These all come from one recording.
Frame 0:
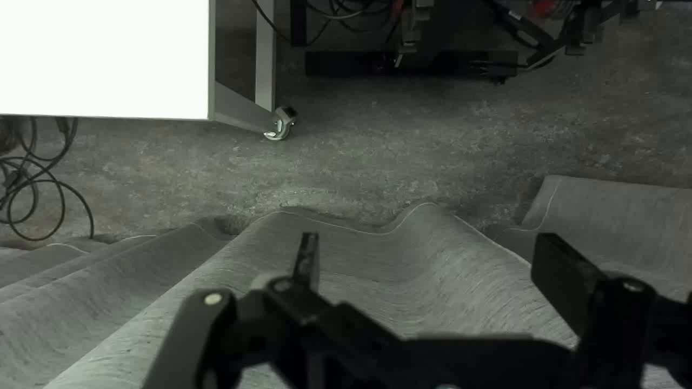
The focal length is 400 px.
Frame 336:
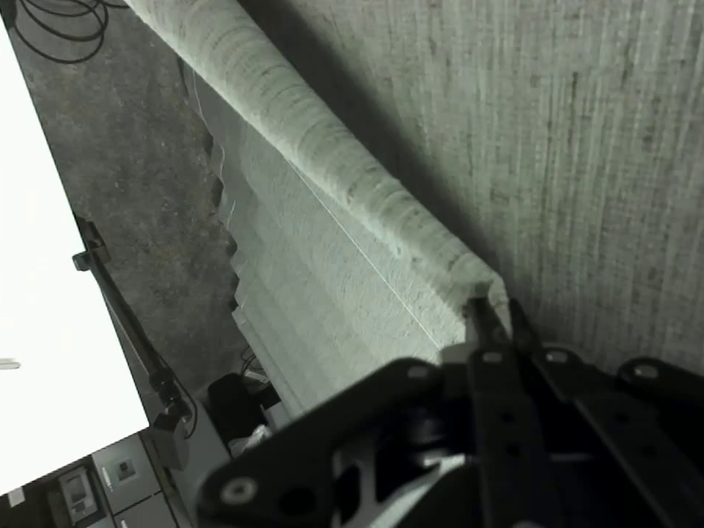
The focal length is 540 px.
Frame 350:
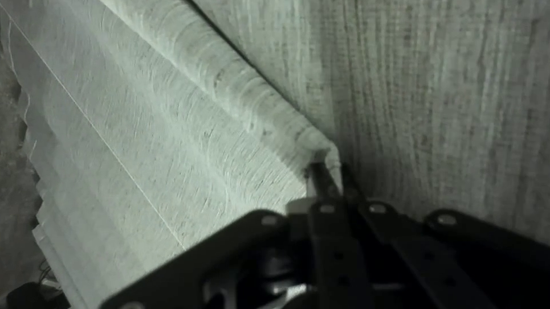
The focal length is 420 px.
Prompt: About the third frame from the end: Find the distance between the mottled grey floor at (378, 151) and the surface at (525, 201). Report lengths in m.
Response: That's roughly 0.49 metres.

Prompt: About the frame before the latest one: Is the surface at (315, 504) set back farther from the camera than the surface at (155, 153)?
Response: no

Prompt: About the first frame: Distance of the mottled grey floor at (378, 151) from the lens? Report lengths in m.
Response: Maybe 1.25 metres.

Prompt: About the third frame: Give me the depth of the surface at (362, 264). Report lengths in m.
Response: Estimated at 0.10 metres.

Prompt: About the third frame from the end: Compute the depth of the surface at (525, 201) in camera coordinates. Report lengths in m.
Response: Somewhere near 1.26 metres.

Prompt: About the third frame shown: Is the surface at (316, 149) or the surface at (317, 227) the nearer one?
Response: Going with the surface at (317, 227).

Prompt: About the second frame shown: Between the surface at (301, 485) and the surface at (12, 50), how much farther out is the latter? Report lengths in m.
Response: 0.61 metres behind.

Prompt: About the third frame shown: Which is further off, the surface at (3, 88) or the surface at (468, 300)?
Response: The surface at (3, 88), by depth.

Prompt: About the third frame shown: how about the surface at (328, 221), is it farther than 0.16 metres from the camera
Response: no

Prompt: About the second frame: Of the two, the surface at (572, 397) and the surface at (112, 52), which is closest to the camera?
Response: That would be the surface at (572, 397).

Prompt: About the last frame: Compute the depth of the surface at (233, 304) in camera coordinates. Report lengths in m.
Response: 0.11 metres or so.

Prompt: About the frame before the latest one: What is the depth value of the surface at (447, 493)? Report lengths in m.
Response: Roughly 0.09 metres.

